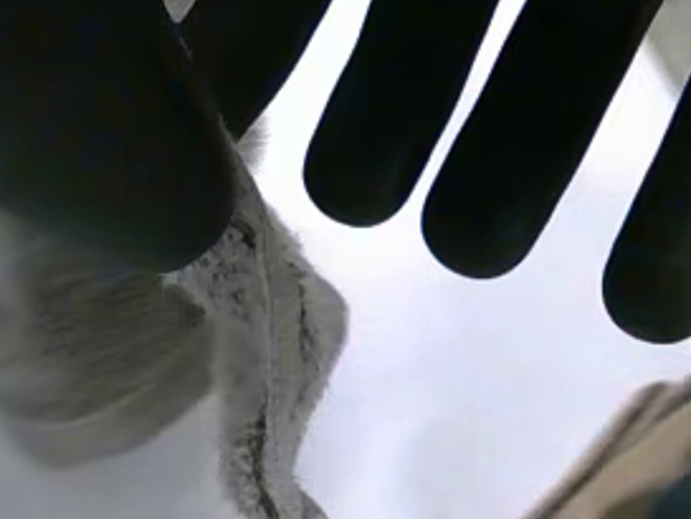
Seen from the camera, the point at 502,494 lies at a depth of 398 mm.
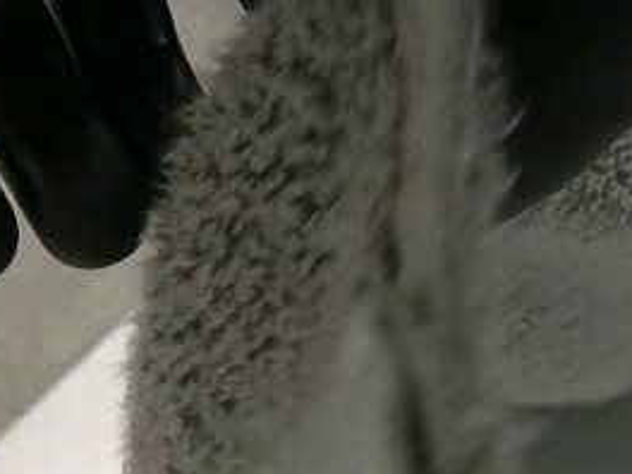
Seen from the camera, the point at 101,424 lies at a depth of 613 mm.
